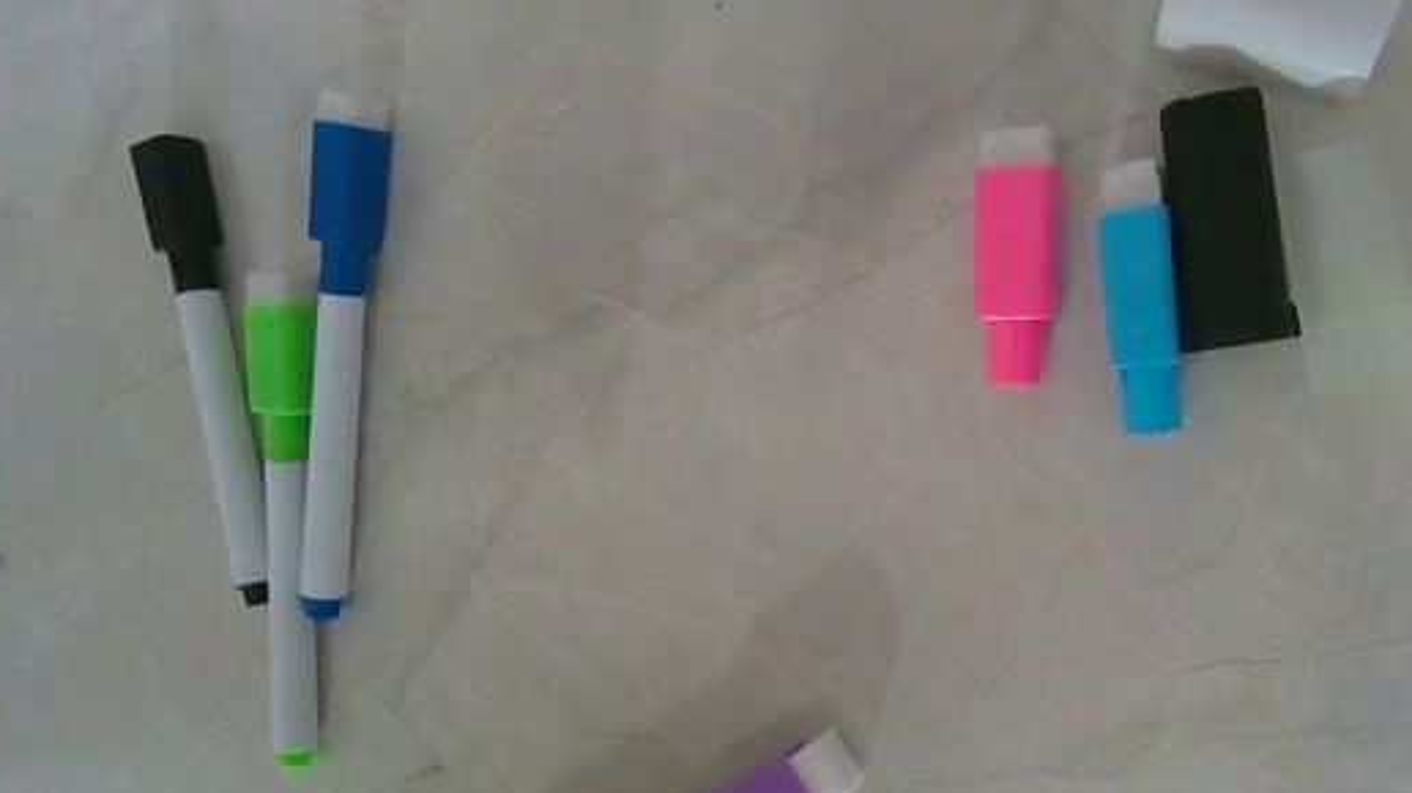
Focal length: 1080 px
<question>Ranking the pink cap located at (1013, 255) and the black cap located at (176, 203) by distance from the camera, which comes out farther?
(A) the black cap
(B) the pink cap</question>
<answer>A</answer>
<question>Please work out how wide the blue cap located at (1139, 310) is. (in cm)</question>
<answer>1 cm</answer>
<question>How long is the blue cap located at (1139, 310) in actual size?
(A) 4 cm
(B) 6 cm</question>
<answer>A</answer>
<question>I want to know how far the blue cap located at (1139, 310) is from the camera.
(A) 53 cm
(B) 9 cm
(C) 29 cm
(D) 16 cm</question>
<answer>D</answer>
